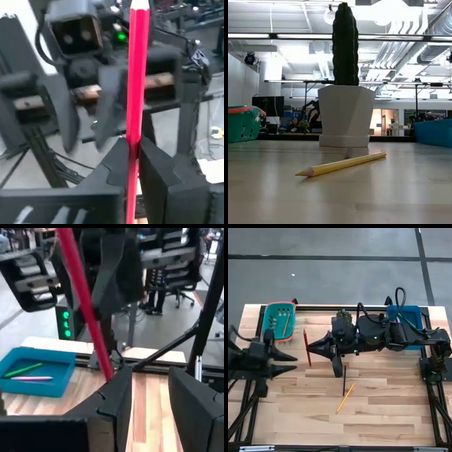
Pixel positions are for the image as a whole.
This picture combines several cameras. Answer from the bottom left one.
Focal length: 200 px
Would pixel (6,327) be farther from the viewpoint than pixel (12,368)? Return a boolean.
True

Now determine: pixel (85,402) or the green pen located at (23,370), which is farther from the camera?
Measured from the camera, the farther of pixel (85,402) and the green pen located at (23,370) is the green pen located at (23,370).

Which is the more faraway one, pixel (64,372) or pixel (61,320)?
Between pixel (61,320) and pixel (64,372), the one that lies farther from the camera is pixel (61,320).

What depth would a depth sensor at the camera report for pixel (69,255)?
Pixel (69,255) sits 11.4 centimetres from the camera.

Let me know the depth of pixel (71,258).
The distance between the lens and pixel (71,258) is 11.5 centimetres.

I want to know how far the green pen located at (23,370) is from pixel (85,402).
The green pen located at (23,370) and pixel (85,402) are 82.8 centimetres apart.

